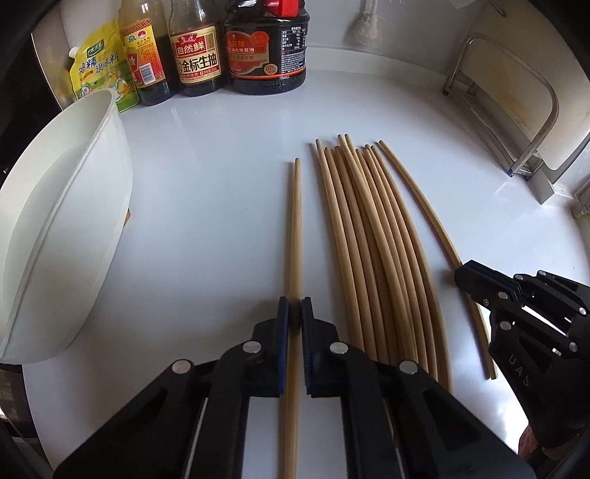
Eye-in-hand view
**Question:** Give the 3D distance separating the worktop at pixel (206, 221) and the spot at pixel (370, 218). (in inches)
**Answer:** About 4.5 in, straight-line.

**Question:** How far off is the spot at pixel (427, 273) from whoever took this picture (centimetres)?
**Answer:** Around 13.5 cm.

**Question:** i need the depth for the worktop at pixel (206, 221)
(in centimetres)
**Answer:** Approximately 15.2 cm.

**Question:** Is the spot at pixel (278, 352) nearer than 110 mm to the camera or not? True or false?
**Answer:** True

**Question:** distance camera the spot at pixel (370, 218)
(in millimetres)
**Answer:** Its depth is about 147 mm.

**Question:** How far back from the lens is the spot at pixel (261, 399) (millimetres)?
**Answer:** It's 106 mm away.

